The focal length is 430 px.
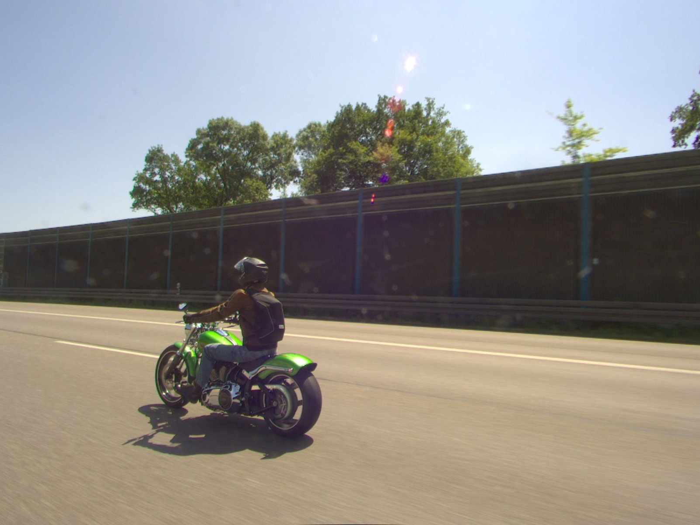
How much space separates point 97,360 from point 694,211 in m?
14.8

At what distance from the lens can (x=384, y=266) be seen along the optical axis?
54.6 feet

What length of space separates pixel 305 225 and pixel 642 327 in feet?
41.5

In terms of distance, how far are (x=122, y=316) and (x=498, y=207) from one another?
1451 cm

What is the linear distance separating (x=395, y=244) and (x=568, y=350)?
8.29 meters

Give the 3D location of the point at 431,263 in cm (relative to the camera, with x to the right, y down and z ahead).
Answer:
(295, 4, 1563)

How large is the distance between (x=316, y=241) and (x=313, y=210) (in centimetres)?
130

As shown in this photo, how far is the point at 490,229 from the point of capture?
47.9 ft

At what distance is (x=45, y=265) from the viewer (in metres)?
30.6

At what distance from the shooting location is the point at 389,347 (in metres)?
9.29

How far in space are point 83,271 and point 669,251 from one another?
30.8 m

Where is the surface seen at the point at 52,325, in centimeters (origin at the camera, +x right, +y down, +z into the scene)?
(-921, 188, 1329)

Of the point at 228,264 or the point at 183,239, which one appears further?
the point at 183,239

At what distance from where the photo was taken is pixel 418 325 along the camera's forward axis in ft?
45.1

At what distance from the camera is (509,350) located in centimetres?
900

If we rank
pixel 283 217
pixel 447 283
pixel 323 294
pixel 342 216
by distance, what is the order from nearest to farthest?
pixel 447 283
pixel 323 294
pixel 342 216
pixel 283 217

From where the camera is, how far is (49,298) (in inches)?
1052

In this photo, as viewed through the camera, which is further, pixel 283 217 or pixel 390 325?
pixel 283 217

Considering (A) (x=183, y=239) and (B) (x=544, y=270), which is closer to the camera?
(B) (x=544, y=270)

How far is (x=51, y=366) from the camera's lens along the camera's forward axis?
23.7 ft

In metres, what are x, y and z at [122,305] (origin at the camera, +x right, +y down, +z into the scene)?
(-11.96, 2.15, 22.56)

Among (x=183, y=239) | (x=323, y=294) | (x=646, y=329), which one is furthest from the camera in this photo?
(x=183, y=239)

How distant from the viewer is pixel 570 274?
1326cm
